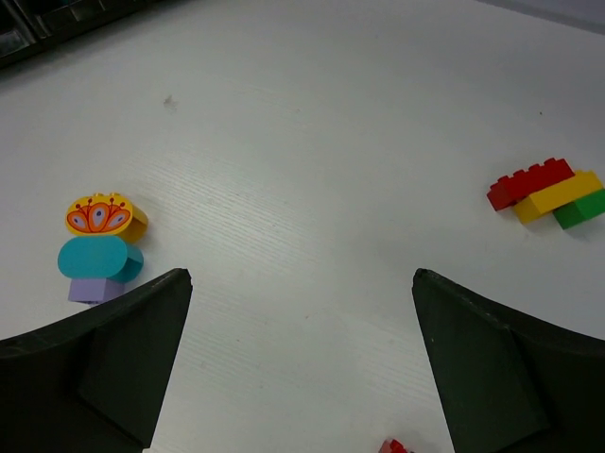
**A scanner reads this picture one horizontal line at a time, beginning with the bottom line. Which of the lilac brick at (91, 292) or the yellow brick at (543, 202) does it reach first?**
The lilac brick

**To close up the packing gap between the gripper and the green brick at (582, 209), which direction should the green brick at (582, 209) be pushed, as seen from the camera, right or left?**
Left

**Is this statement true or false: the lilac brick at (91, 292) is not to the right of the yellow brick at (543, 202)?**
True

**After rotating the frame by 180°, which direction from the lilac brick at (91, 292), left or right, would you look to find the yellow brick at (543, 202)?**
Left

